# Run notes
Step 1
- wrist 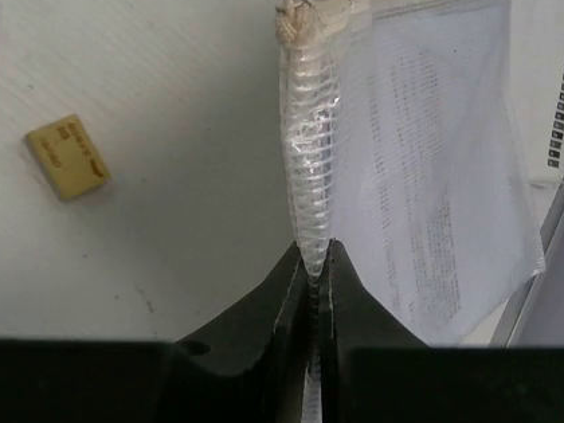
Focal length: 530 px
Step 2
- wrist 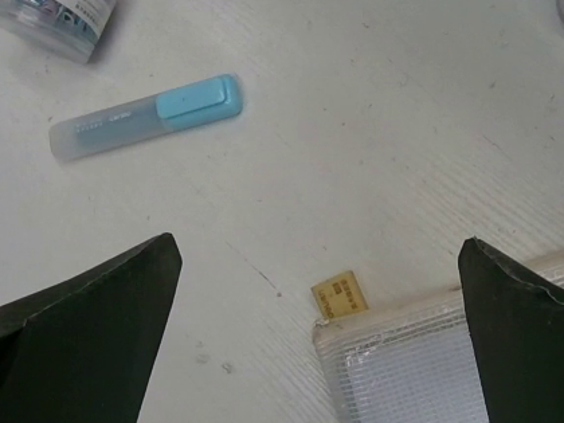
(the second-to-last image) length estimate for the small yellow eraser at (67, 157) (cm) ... 3.3
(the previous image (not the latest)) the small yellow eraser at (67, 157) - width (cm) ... 2.3
